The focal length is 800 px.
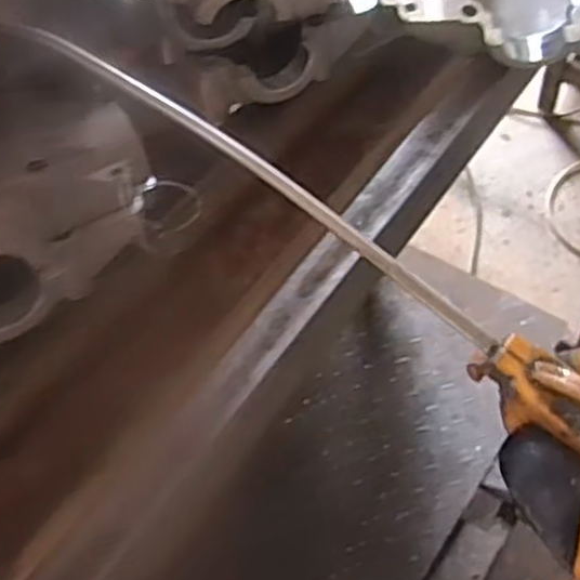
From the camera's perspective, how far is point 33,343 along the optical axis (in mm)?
470

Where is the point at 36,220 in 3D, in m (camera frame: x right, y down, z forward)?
(-0.130, -0.037, 0.419)

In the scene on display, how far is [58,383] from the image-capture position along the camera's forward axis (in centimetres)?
47.8

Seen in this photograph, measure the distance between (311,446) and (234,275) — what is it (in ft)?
2.451

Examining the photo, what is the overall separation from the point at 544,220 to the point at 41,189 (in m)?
1.509

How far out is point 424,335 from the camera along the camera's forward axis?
1374 mm

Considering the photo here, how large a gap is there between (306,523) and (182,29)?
862 mm

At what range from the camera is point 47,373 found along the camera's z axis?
474mm

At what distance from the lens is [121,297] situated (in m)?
0.490

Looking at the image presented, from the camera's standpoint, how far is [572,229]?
174.2 centimetres

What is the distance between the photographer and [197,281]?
50.1cm

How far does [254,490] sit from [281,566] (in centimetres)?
10.4

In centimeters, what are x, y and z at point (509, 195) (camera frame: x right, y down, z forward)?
(50.1, -21.8, 179.4)

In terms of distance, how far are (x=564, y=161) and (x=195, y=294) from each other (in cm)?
154.3

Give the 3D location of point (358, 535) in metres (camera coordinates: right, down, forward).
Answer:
(0.100, 0.339, 1.203)

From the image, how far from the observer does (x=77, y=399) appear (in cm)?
48.2

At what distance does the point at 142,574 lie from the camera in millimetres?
1100

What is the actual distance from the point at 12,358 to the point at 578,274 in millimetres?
1431
